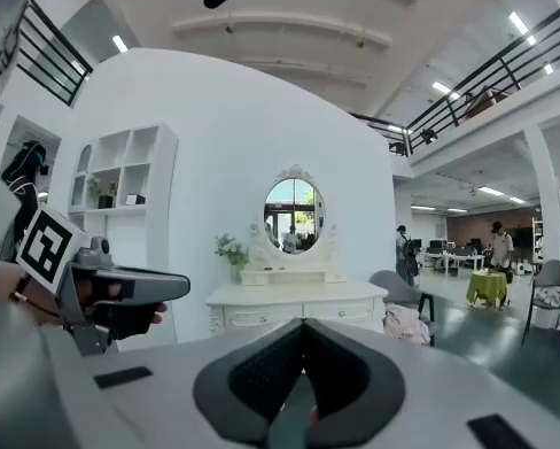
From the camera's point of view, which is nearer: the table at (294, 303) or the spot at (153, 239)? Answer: the table at (294, 303)
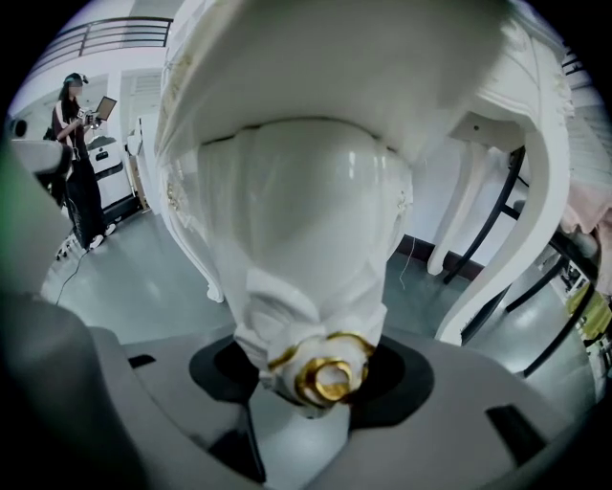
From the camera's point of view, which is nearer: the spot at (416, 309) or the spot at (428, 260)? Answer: the spot at (416, 309)
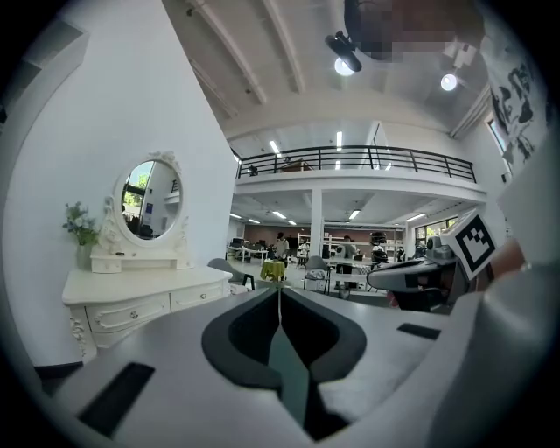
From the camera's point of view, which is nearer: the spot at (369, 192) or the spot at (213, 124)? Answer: the spot at (213, 124)
